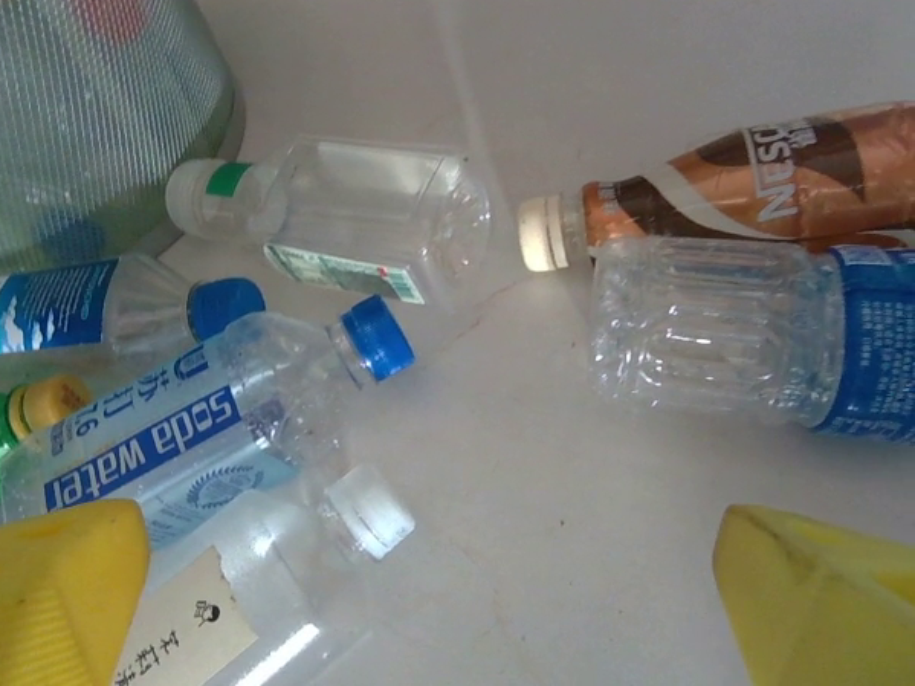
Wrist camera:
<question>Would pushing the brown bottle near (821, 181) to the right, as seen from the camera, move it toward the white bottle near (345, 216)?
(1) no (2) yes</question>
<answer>1</answer>
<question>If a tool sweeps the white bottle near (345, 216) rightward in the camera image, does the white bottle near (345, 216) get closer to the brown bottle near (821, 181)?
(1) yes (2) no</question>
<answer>1</answer>
